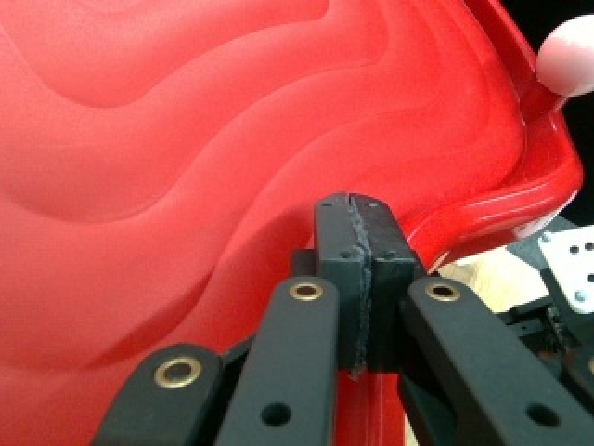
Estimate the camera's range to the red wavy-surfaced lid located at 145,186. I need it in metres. roughly 0.100 metres
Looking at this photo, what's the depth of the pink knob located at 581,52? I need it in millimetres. roughly 158 millimetres
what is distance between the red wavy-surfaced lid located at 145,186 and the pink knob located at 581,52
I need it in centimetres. roughly 17.4 centimetres
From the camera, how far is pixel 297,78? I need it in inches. roughly 5.1 inches
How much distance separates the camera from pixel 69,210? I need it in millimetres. roughly 91 millimetres
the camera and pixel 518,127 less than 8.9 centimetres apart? no
